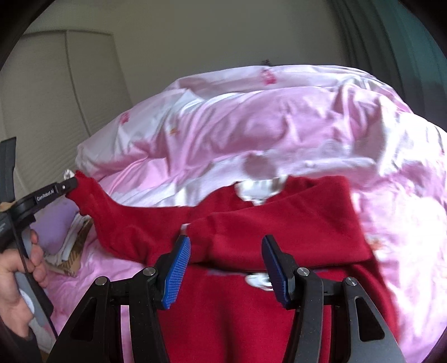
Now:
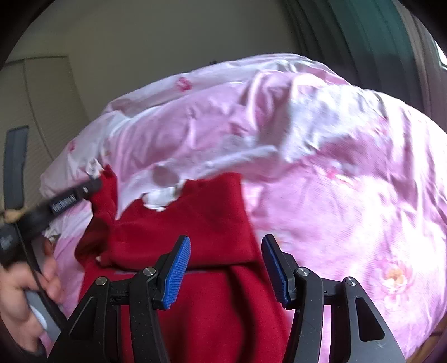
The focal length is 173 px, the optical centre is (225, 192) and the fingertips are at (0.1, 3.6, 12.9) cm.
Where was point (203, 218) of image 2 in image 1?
[321, 216]
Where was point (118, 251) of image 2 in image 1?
[215, 246]
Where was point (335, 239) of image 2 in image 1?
[415, 246]
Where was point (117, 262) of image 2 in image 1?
[215, 258]
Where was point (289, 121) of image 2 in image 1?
[384, 139]
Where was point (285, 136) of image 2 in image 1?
[380, 153]
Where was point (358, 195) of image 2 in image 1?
[426, 212]
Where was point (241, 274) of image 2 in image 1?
[362, 272]
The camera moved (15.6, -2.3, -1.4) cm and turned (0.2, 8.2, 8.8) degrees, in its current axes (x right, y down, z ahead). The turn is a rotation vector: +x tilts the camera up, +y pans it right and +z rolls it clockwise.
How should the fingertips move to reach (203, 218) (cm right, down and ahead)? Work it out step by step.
Match in image 1: (321, 216)
Lens distortion: too large to triangulate
Estimated depth ≈ 27.5 cm
Right of the camera = (x − centre x) × depth ÷ focal length = (203 − 225) × 27.5 ÷ 173 = -3.5 cm
Down from the camera = (y − centre y) × depth ÷ focal length = (218 − 192) × 27.5 ÷ 173 = 4.1 cm
Offset = (right, down, depth) − fingertips = (-3.5, 4.1, 27.5) − (0.1, 3.6, 12.9) = (-3.6, 0.5, 14.6) cm
Between the fingers? no
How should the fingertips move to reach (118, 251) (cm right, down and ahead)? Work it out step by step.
Match in image 1: (215, 246)
Lens distortion: too large to triangulate
Estimated depth ≈ 23.8 cm
Right of the camera ≈ -18.3 cm
Down from the camera ≈ 10.1 cm
Offset = (right, down, depth) − fingertips = (-18.3, 10.1, 23.8) − (0.1, 3.6, 12.9) = (-18.4, 6.5, 10.9) cm
Between the fingers? no
